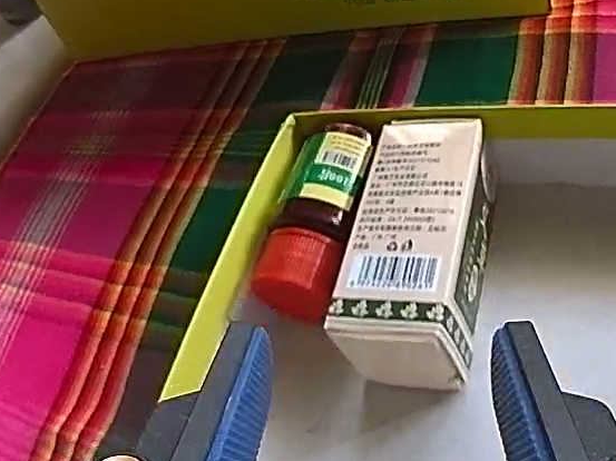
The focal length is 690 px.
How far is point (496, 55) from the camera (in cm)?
26.2
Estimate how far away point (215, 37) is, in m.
0.326
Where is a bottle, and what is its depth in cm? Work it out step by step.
Pixel: (310, 233)
Opposite edges: (282, 312), (345, 122)
Apparent span = √((345 - 282)² + (312 - 122)²) = 200 px
Physical span ≈ 6.0 cm
Distance = focal length · physical span / apparent span = 690 · 6.0 / 200 = 20.7 cm
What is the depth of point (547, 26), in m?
0.261
